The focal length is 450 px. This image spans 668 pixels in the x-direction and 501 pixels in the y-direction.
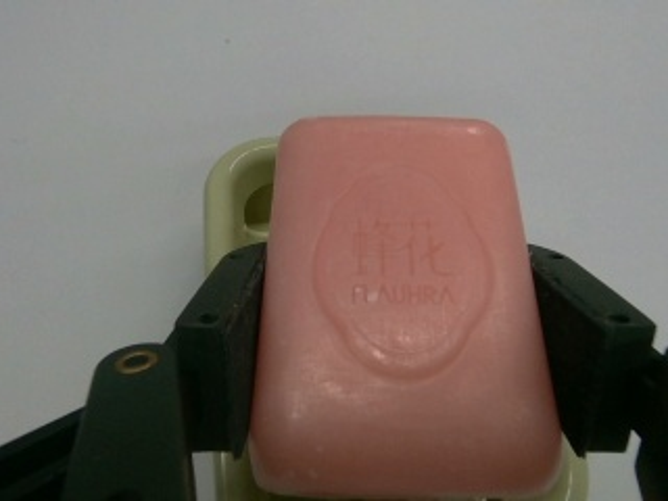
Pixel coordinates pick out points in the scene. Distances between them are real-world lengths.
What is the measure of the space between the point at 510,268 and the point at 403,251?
0.061 feet

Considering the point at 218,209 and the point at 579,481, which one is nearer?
the point at 579,481

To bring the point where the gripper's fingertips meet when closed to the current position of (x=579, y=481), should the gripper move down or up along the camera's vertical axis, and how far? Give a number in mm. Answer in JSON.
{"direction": "down", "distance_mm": 42}

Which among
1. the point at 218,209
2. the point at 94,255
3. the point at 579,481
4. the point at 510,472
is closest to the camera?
the point at 510,472

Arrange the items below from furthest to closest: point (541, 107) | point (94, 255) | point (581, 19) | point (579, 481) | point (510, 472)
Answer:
point (581, 19), point (541, 107), point (94, 255), point (579, 481), point (510, 472)

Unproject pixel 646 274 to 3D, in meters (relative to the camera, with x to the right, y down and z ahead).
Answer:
(0.113, 0.009, 0.161)

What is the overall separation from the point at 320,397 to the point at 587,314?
0.042 meters

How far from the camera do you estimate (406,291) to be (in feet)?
0.236

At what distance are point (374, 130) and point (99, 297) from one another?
0.114m

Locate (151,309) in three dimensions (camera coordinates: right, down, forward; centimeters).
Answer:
(-6.0, 1.9, 14.9)

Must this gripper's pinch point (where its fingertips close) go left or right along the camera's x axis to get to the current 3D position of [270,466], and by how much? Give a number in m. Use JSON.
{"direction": "left", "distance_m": 0.021}

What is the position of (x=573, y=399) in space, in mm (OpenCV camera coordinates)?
(38, 24, 71)

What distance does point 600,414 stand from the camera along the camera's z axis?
0.067 meters

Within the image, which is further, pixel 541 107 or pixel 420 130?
pixel 541 107

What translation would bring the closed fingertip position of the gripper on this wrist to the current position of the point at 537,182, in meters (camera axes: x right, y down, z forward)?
(0.069, -0.035, 0.065)

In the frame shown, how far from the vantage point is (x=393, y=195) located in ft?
0.260

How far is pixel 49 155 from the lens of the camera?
177mm

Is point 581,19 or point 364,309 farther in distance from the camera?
point 581,19

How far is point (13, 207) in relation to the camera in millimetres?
166

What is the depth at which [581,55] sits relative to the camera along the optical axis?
0.215 m

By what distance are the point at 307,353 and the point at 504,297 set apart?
3.3 cm

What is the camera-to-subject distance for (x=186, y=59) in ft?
0.671

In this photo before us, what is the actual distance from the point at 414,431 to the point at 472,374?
1.2cm

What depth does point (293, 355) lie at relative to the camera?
0.230ft

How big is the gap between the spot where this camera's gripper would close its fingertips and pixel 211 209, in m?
0.054

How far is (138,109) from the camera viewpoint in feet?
0.622

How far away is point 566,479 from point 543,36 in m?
0.206
